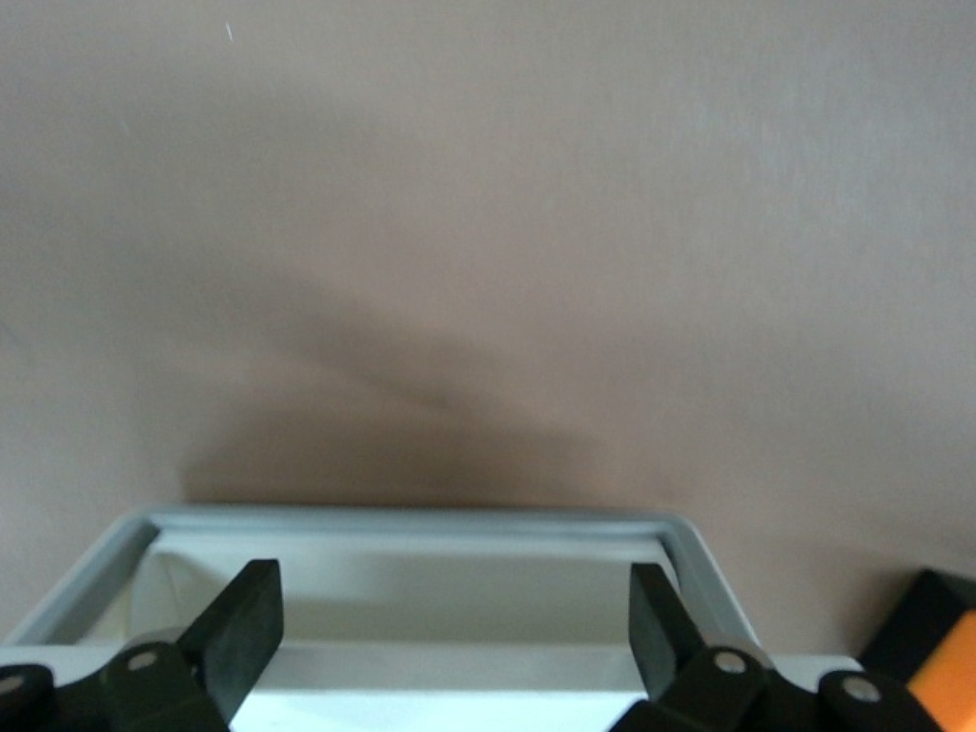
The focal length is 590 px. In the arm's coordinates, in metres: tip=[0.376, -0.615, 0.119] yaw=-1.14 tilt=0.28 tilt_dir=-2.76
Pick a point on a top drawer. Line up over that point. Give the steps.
Top drawer: at (414, 526)
Spot straight below the gripper: (474, 405)
Gap right in the image ≈ -0.031 m
Gap up in the image ≈ -0.057 m
Image right, in the arm's axes = (cos(yaw), sin(yaw)) = (cos(-1.14), sin(-1.14)) = (0.418, -0.909)
Image up, in the arm's axes = (-sin(yaw), cos(yaw)) = (0.909, 0.418)
Move = gap right × image right + gap up × image up = -0.031 × (0.418, -0.909) + (-0.057) × (0.909, 0.418) = (-0.065, 0.004) m
Target = tip + move = (0.376, -0.615) + (-0.065, 0.004) = (0.311, -0.611) m
Length of the move = √((-0.065)² + 0.004²) = 0.065 m
Lined up before moving (within 0.02 m)? 0.065 ≥ 0.02, so no
